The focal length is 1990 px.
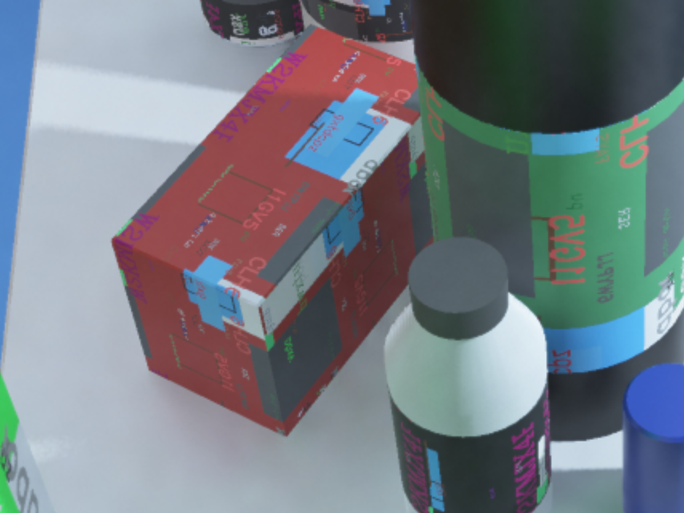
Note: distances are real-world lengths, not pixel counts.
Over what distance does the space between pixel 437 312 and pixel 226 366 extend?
13.1 centimetres

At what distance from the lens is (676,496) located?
25.36 inches

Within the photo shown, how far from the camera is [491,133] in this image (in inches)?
23.21

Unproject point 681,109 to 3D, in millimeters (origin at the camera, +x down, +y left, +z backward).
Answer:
(-45, -103, -599)

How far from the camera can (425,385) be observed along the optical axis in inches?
23.98

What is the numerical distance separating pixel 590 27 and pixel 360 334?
0.698ft

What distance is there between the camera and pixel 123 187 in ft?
2.632

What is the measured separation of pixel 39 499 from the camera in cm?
46.3

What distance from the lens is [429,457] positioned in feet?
2.076

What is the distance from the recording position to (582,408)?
0.683m

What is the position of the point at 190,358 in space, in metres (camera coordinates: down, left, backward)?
(0.037, 0.054, -0.711)

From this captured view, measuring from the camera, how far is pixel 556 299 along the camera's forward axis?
639 millimetres

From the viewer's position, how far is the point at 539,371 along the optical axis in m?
0.616

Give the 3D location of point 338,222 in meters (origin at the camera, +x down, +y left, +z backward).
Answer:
(-0.012, 0.001, -0.683)
